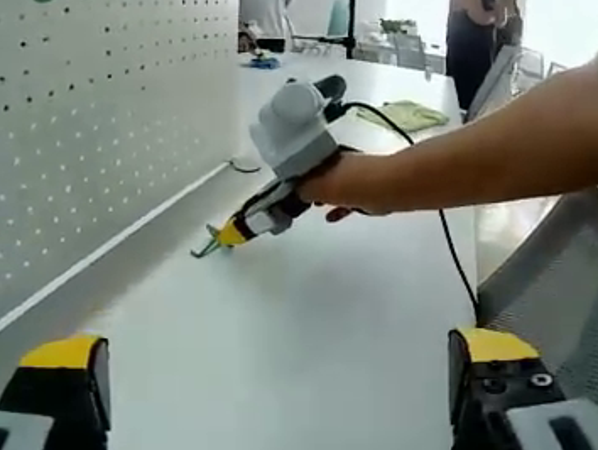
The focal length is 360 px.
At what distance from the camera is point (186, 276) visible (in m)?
0.382

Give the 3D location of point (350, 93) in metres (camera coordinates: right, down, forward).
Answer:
(0.179, -0.437, 1.143)

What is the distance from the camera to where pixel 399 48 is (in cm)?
274.4

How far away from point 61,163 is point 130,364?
0.207m

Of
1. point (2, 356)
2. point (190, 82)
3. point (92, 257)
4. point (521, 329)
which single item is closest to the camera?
point (2, 356)

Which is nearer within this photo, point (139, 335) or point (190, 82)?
point (139, 335)

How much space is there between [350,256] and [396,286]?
2.79 inches

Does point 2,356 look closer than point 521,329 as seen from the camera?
Yes

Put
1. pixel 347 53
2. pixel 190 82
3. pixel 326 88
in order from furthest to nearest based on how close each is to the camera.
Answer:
pixel 347 53, pixel 326 88, pixel 190 82

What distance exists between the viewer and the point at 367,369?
0.301 m

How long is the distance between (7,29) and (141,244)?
0.296 metres

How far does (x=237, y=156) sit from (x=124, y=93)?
12.34 inches

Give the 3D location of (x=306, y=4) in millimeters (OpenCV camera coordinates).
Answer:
(174, -3524, 4977)

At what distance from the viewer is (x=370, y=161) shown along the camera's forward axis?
304 millimetres

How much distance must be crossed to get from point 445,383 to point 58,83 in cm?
45.4

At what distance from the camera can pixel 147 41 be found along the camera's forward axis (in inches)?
13.79

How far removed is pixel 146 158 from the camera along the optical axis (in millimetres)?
421

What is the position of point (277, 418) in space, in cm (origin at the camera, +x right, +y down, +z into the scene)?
(-1.4, 15.6, 25.6)

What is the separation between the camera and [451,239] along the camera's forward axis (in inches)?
18.73

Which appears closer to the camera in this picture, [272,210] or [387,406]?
[387,406]

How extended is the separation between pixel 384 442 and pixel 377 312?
14.6cm

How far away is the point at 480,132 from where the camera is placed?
0.249 metres

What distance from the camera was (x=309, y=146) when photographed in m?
0.308
